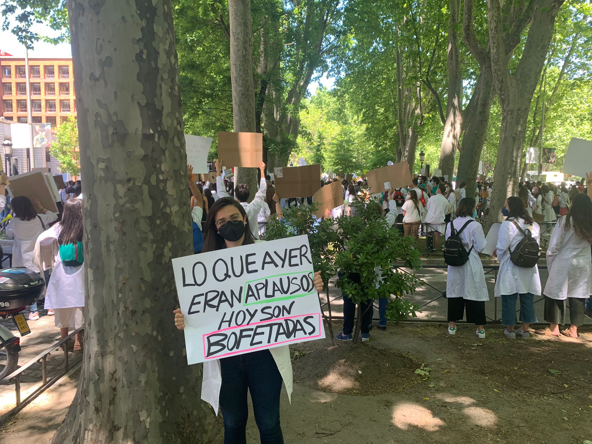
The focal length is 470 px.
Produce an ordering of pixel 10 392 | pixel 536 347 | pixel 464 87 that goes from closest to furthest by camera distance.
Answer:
pixel 10 392 < pixel 536 347 < pixel 464 87

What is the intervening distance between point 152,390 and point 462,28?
518 inches

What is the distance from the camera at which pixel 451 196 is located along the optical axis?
15.3 metres

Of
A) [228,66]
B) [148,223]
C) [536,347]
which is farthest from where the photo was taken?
[228,66]

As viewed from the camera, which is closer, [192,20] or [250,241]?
[250,241]

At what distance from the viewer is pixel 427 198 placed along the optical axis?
730 inches

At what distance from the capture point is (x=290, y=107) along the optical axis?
1930 centimetres

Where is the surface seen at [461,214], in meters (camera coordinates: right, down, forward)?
(2.14, -0.10, 6.10)

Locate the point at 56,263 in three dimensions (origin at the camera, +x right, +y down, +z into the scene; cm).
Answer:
(-280, 49, 552)

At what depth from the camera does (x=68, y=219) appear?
17.1ft

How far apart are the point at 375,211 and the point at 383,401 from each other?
2.06 m

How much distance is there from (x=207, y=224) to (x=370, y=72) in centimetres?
2756

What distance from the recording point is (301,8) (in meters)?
21.2

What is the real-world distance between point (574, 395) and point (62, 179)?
40.8ft

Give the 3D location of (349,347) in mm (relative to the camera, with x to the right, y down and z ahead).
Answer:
(578, 1366, 5152)

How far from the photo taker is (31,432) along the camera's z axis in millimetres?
3885

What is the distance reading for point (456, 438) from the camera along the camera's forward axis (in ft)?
12.1

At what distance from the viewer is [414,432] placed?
3.80 meters

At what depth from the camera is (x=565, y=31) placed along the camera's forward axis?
84.6 ft

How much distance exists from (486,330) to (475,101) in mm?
10550

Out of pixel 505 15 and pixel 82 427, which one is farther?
pixel 505 15

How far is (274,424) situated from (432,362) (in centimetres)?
314

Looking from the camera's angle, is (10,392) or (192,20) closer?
(10,392)
